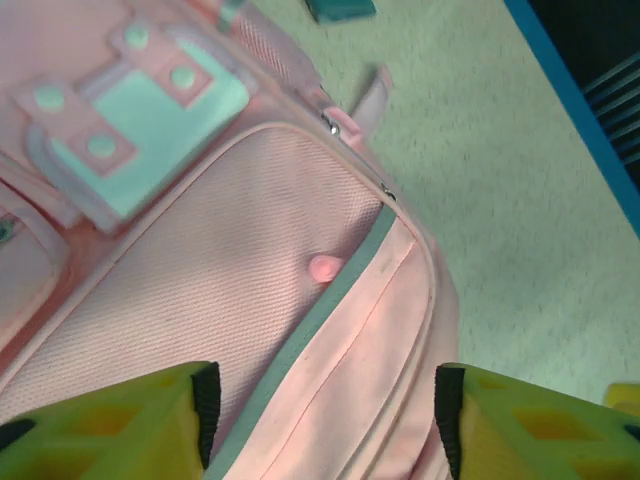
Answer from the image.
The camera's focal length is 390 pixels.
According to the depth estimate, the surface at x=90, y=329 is 18 cm from the camera.
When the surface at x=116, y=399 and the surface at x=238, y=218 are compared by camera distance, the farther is the surface at x=238, y=218.
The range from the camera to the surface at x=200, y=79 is 23 cm.
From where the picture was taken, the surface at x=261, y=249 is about 20 cm away.
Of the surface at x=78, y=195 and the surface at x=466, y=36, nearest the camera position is the surface at x=78, y=195.
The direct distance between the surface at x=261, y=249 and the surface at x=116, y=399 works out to 13 cm.
